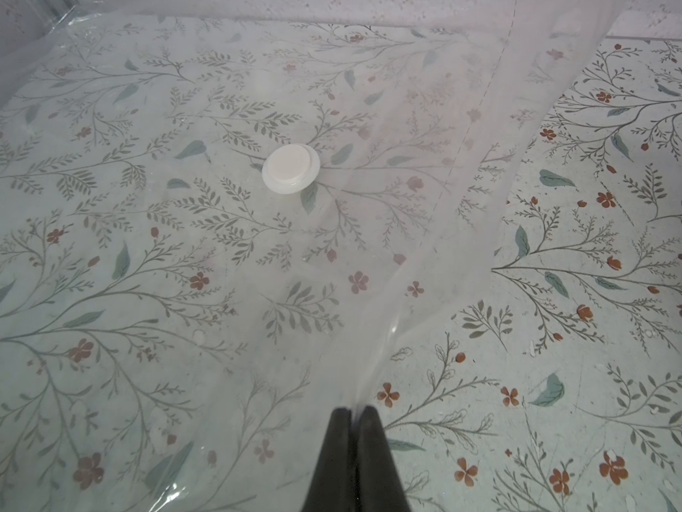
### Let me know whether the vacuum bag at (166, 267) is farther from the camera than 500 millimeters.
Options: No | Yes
No

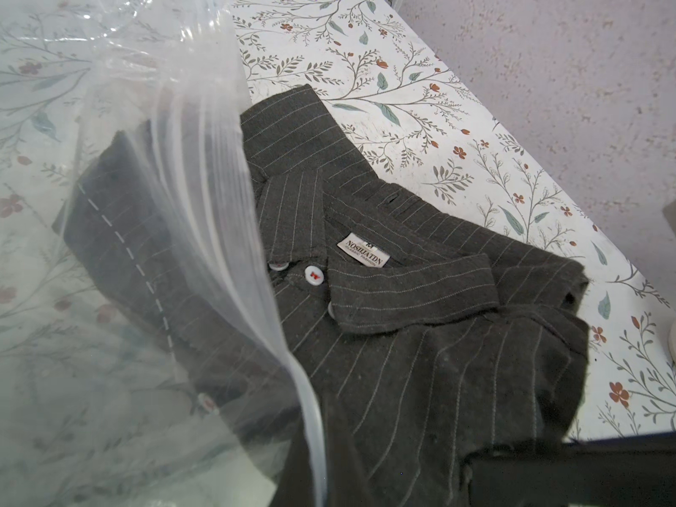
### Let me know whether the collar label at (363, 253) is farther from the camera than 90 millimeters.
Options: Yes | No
Yes

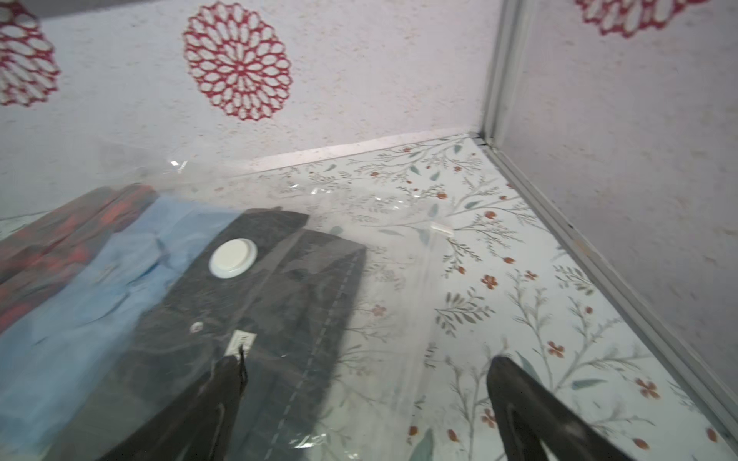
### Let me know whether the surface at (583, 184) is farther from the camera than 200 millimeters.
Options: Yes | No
Yes

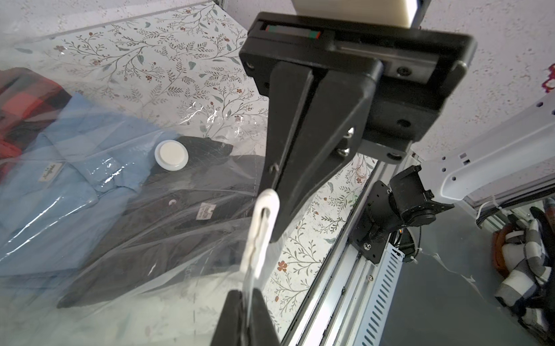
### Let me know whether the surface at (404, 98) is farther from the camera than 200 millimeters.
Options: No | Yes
No

